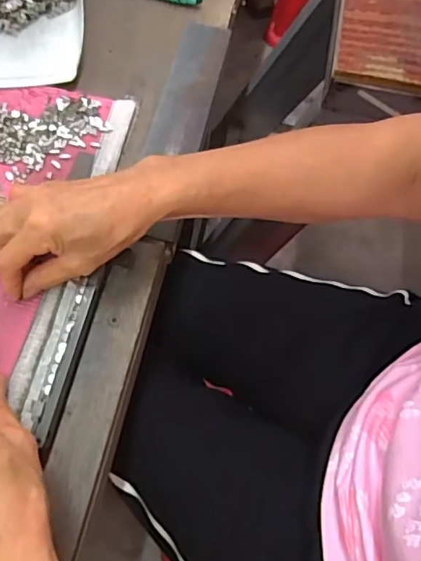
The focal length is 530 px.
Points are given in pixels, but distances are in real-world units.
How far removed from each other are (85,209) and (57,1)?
0.299 m

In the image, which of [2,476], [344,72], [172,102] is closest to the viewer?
[2,476]

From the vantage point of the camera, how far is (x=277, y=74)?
36.74 inches

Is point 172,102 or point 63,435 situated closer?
point 63,435

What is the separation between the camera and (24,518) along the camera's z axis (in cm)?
29.0

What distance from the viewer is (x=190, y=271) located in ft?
1.909

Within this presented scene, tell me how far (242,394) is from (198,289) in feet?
0.371

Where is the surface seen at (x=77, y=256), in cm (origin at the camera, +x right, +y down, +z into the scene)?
(-9.3, -1.8, 35.8)

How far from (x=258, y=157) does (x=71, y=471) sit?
252mm

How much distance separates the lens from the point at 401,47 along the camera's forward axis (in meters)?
0.583

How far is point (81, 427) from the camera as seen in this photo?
0.385m

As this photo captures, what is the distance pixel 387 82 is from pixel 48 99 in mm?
358

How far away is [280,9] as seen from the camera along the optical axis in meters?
1.332

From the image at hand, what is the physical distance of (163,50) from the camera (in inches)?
19.88

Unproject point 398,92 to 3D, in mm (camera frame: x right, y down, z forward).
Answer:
(197, -206, 585)

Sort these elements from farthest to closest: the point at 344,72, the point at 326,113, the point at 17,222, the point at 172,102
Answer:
1. the point at 326,113
2. the point at 344,72
3. the point at 172,102
4. the point at 17,222

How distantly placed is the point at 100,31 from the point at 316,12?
16.98 inches

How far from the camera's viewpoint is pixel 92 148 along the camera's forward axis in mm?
449

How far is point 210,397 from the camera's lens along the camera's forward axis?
56.8 cm

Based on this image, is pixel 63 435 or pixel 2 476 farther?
pixel 63 435

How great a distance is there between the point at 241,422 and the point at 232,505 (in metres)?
0.086

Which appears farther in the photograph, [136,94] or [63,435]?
[136,94]

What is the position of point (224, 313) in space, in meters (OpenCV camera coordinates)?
(0.010, 0.030, 0.587)
